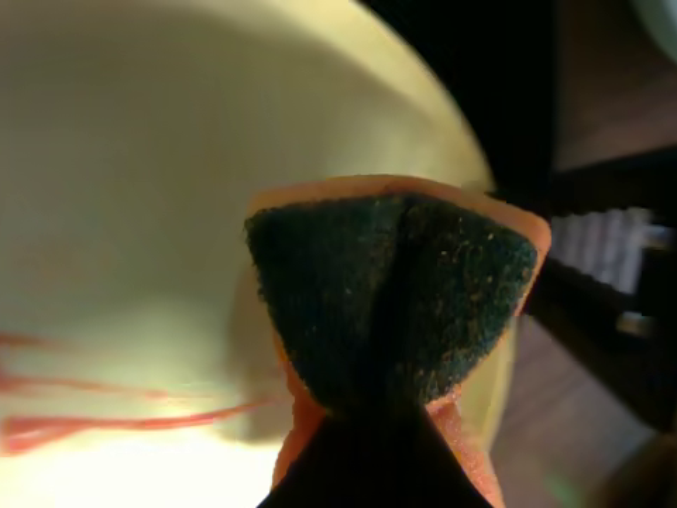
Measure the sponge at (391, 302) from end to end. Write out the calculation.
Real size ≈ 4.2 cm
Endpoints: (271, 316), (524, 288)
Size in pixels = √((524 - 271)² + (316 - 288)²) = 255 px
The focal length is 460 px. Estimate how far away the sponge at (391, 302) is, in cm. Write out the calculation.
Distance from the camera = focal length × real size / size in pixels = 460 × 4.2 / 255 = 7.6 cm
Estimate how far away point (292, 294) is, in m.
0.074
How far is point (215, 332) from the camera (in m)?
0.123
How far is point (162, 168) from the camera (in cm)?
11.5
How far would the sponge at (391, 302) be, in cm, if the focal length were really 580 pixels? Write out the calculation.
Distance from the camera = focal length × real size / size in pixels = 580 × 4.2 / 255 = 9.6 cm
